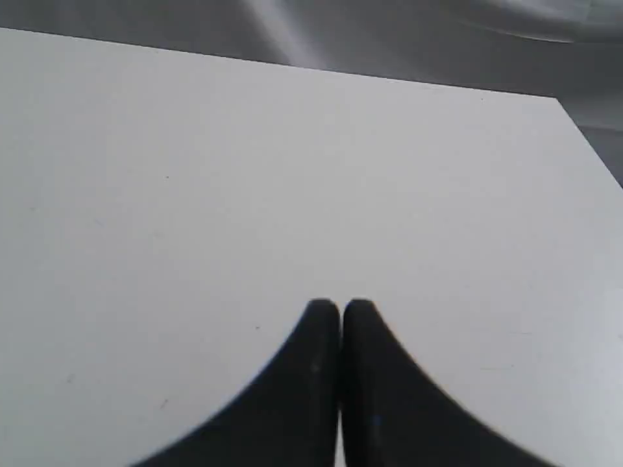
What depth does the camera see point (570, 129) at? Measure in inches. 25.3 in
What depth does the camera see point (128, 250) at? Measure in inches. 15.1 in
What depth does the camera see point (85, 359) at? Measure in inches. 12.2 in
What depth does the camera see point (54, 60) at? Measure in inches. 22.9 in
